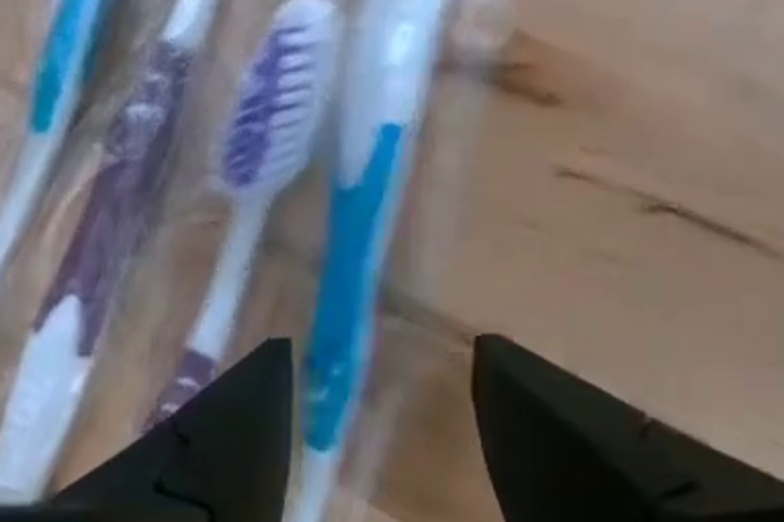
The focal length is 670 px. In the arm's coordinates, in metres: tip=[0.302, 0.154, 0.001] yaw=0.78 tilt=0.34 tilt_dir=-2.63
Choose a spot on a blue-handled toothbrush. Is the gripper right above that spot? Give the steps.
Blue-handled toothbrush: pixel (349, 289)
Spot straight below the gripper: (400, 347)
Gap right in the image ~ -0.008 m
Gap up in the image ~ 0.011 m
Image right, in the arm's axes = (cos(yaw), sin(yaw)) = (cos(0.78), sin(0.78)) = (0.711, 0.703)
Image up, in the arm's axes = (-sin(yaw), cos(yaw)) = (-0.703, 0.711)
Move = gap right * image right + gap up * image up = -0.008 * (0.711, 0.703) + 0.011 * (-0.703, 0.711) = (-0.013, 0.002) m
Target = tip + move = (0.302, 0.154) + (-0.013, 0.002) = (0.289, 0.156) m
Length of the move = sqrt((-0.013)**2 + 0.002**2) = 0.013 m
Lined up (within 0.02 m)? 0.013 < 0.02, so yes
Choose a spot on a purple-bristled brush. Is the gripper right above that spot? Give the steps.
Purple-bristled brush: pixel (258, 146)
Spot straight below the gripper: (400, 347)
Gap right in the image ~ -0.021 m
Gap up in the image ~ 0.035 m
Image right, in the arm's axes = (cos(yaw), sin(yaw)) = (cos(0.78), sin(0.78)) = (0.711, 0.703)
Image up, in the arm's axes = (-sin(yaw), cos(yaw)) = (-0.703, 0.711)
Move = gap right * image right + gap up * image up = -0.021 * (0.711, 0.703) + 0.035 * (-0.703, 0.711) = (-0.040, 0.010) m
Target = tip + move = (0.302, 0.154) + (-0.040, 0.010) = (0.262, 0.164) m
Length of the move = sqrt((-0.040)**2 + 0.010**2) = 0.041 m
Lined up (within 0.02 m)? 0.041 >= 0.02, so no
